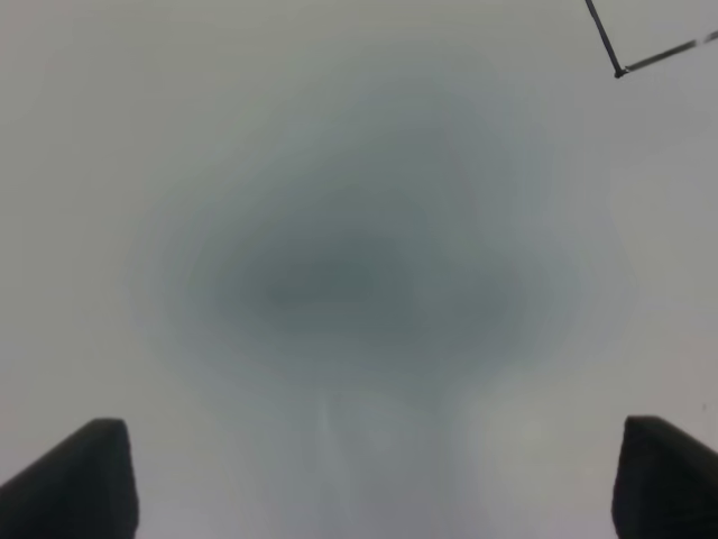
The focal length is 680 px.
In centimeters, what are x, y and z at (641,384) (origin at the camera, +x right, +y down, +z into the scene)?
(12.6, 5.3, 30.7)

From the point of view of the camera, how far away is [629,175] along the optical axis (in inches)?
12.12

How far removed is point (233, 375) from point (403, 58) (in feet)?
0.559

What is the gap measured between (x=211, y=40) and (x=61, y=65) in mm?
77

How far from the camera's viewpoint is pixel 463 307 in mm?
317

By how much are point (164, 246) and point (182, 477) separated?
0.112 meters

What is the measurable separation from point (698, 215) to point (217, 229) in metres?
0.220

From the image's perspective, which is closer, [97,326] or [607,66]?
[607,66]

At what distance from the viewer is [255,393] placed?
0.329 metres

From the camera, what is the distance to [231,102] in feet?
1.081

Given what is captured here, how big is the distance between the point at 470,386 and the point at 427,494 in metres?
0.054

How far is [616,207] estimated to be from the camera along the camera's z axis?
30.9cm

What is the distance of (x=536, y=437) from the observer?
0.312 meters

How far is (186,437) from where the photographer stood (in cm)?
33.3

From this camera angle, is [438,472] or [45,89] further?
[45,89]

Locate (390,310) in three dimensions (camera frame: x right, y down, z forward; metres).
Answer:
(0.016, 0.021, 0.321)

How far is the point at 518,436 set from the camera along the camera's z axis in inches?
12.34

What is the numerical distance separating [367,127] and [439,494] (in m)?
0.174

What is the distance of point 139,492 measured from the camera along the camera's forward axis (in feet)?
1.099

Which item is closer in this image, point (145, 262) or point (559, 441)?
point (559, 441)

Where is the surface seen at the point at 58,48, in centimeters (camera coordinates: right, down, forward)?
(-14.7, -10.7, 34.0)
